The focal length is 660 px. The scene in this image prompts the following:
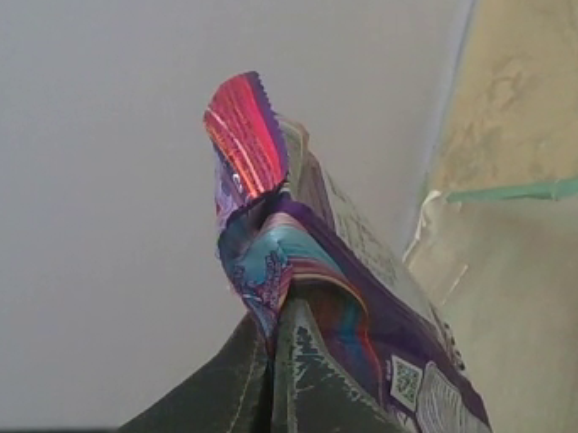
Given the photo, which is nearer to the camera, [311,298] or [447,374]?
[311,298]

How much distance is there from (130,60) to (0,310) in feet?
0.622

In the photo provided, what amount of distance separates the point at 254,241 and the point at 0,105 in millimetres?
326

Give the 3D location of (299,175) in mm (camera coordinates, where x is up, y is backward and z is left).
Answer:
(11, -168, -3)

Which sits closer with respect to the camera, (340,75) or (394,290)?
(394,290)

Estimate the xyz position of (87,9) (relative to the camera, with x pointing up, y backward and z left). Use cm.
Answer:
(13.9, -44.3, 13.5)

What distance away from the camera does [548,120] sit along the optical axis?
1.881ft

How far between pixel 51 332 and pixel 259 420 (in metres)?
0.403

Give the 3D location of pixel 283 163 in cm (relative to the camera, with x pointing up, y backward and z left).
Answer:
(1.3, -16.4, 0.1)

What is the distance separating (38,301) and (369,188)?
1.032 feet

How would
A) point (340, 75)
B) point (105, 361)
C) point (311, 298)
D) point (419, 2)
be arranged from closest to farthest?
point (311, 298), point (105, 361), point (340, 75), point (419, 2)

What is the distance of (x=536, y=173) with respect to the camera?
567mm

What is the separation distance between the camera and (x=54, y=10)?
0.431m

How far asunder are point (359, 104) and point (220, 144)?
1.457 feet

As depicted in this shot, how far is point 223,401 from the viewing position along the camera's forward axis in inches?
3.57

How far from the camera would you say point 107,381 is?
48.2 cm

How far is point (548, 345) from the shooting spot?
475 millimetres

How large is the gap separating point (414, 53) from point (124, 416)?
16.61 inches

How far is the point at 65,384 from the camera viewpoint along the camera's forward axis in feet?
1.517

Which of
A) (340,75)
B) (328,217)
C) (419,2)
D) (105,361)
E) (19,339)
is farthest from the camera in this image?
(419,2)

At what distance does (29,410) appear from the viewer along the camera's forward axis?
44.9cm

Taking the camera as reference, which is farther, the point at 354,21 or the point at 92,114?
the point at 354,21

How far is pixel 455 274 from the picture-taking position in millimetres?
353
